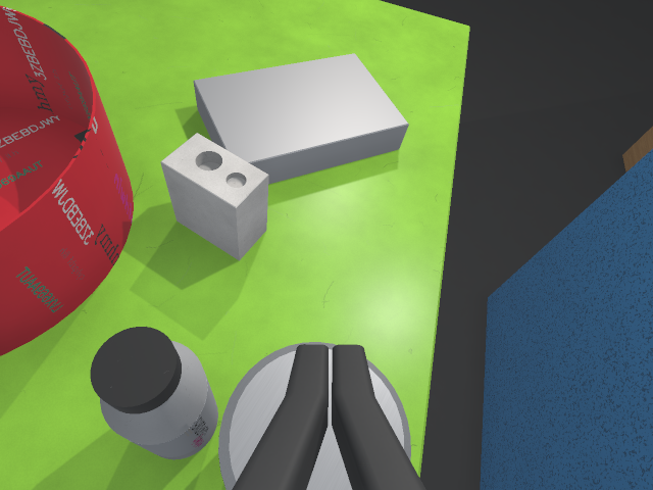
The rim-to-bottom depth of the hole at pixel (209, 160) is 1 cm.
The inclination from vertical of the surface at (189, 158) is 90°.
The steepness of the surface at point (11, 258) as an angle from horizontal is 90°.
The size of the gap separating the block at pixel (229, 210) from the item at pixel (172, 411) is 9 cm.
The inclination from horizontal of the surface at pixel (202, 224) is 90°.
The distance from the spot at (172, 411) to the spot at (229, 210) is 13 cm.
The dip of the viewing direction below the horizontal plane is 57°.
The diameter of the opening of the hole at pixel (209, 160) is 2 cm.
